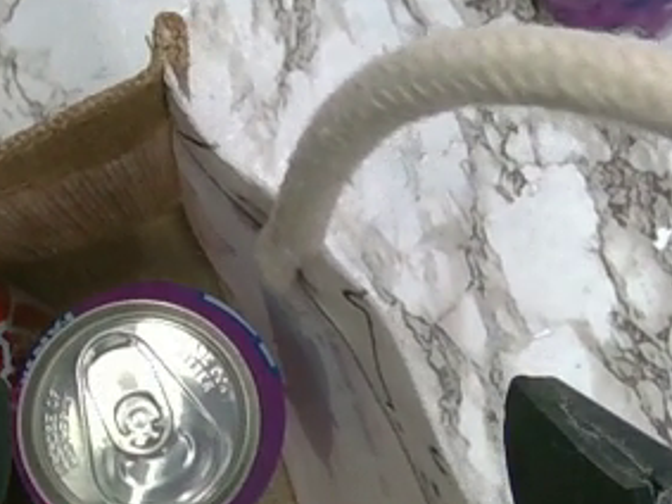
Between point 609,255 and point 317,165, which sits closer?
point 317,165

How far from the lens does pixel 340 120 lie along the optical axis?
0.129m

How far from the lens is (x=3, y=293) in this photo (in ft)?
0.768

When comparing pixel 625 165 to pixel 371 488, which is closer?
pixel 371 488

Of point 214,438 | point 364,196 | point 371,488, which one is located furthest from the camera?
point 364,196

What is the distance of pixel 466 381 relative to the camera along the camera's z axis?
1.079 ft

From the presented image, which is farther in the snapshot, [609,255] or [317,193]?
[609,255]

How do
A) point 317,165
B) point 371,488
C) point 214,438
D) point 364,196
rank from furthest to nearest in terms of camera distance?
point 364,196
point 371,488
point 214,438
point 317,165

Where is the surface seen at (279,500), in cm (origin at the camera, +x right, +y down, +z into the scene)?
(-2.0, 8.5, 31.6)

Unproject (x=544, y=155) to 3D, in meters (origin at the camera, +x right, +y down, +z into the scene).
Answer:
(0.076, -0.035, 0.344)

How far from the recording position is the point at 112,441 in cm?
20.7

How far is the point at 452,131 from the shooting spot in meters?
0.342

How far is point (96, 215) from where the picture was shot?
245mm

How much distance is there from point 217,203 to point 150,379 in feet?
0.140

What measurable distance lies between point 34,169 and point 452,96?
0.106 meters

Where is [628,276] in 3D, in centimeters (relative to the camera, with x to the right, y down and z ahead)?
(10.5, 0.9, 34.0)

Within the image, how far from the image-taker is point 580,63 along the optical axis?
0.332 feet

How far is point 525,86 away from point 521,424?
5.6 cm

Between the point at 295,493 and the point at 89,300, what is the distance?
0.130 meters

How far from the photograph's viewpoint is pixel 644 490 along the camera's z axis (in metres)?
0.096

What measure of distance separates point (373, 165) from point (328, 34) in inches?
2.01

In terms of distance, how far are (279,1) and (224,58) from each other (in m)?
0.030

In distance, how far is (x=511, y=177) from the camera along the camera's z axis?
1.120 feet
